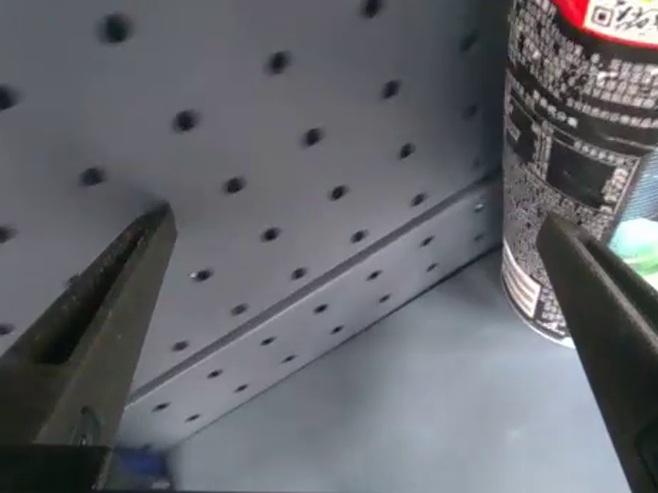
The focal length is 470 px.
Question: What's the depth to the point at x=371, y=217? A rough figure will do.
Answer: It's about 0.16 m away.

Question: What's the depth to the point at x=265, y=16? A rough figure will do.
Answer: It's about 0.09 m away.

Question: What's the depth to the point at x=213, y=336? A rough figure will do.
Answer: It's about 0.16 m away.

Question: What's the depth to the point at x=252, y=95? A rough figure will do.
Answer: It's about 0.10 m away.

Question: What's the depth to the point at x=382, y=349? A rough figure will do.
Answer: It's about 0.21 m away.

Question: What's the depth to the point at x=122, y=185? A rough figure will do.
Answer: It's about 0.10 m away.

